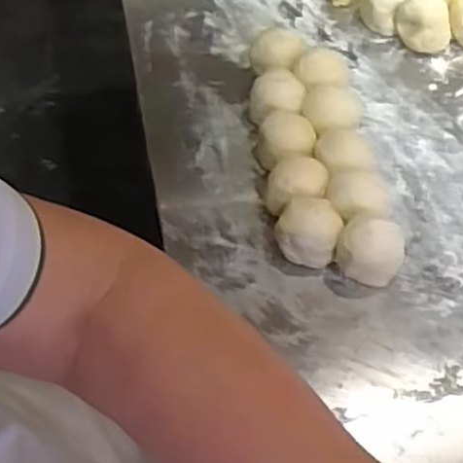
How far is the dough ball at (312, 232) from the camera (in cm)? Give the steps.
Edge pixels: (310, 197), (310, 267)
Physical span ~ 5.9 cm
Apparent span = 267 - 197 = 70 px
Focal length ~ 710 px
Depth = focal length * physical span / apparent span = 710 * 5.9 / 70 = 59.8 cm
